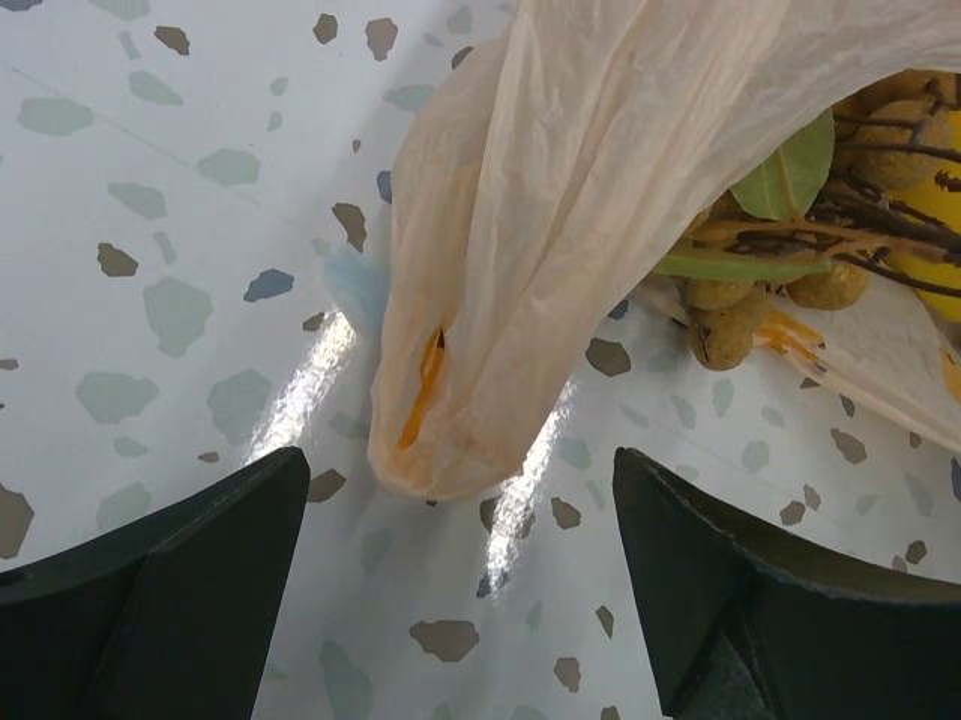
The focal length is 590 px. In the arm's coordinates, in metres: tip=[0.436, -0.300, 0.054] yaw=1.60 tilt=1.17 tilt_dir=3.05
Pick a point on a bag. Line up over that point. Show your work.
Bag: at (601, 167)
Going straight down, the gripper lands at: (425, 478)
Gap right in the image: about 0.009 m
Gap up in the image: about 0.045 m
Image right, in the arm's axes = (cos(yaw), sin(yaw)) = (cos(1.60), sin(1.60)) = (-0.029, 1.000)
Image up, in the arm's axes = (-sin(yaw), cos(yaw)) = (-1.000, -0.029)
Move = gap right * image right + gap up * image up = 0.009 * (-0.029, 1.000) + 0.045 * (-1.000, -0.029) = (-0.045, 0.008) m
Target = tip + move = (0.436, -0.300) + (-0.045, 0.008) = (0.391, -0.292) m
Length of the move = sqrt((-0.045)^2 + 0.008^2) = 0.046 m
Lined up already (within 0.02 m)? 0.046 >= 0.02, so no
